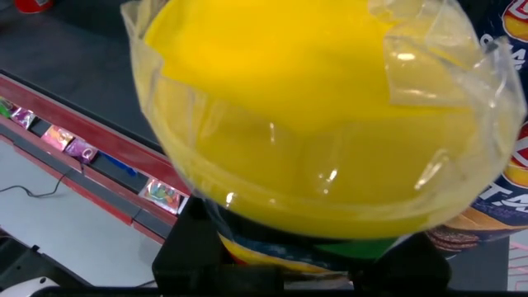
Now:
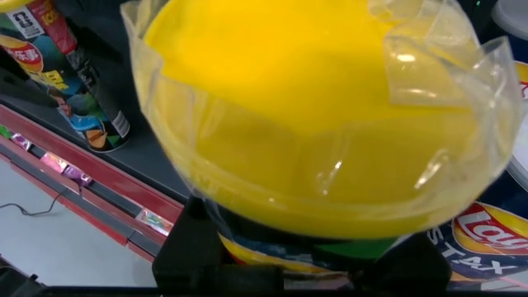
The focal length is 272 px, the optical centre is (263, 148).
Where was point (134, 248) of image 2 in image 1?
[140, 228]
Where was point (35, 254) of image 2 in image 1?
[43, 234]
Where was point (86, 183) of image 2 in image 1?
[87, 161]
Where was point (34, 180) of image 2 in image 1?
[37, 161]
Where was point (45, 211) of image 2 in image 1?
[50, 192]
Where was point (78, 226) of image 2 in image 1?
[83, 207]
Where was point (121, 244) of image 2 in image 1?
[126, 224]
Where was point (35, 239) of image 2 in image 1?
[42, 220]
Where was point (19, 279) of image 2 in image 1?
[19, 249]
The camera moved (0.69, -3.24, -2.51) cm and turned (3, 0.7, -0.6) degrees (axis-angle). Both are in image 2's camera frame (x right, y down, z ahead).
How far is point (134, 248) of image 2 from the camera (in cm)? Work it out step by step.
In image 1: (140, 228)
Lens distortion: small
With the camera's turn undone = (140, 228) rotated by (-3, -0.7, 0.6) degrees = (133, 243)
Parallax in y = 243 − 248 = -5 px, too small to triangulate
Depth ≈ 110.1 cm
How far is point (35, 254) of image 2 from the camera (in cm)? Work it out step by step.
In image 1: (43, 234)
Lens distortion: small
With the camera's turn undone = (43, 234) rotated by (-3, -0.7, 0.6) degrees = (32, 249)
Parallax in y = 249 − 254 = -5 px, too small to triangulate
Depth ≈ 115.0 cm
